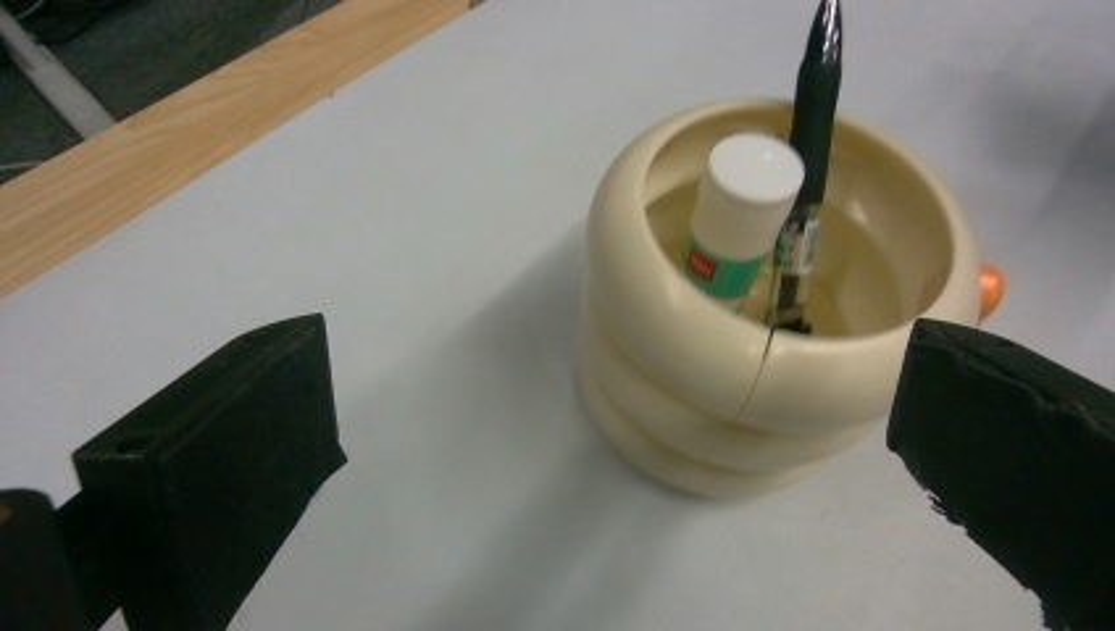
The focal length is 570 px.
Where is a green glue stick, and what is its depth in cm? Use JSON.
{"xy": [753, 177], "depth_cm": 15.0}
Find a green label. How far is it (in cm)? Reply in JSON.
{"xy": [719, 274], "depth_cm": 17.3}
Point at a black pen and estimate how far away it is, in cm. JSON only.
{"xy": [819, 72], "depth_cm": 15.1}
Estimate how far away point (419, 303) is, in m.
0.246
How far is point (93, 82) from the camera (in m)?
1.282
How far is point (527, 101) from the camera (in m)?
0.313
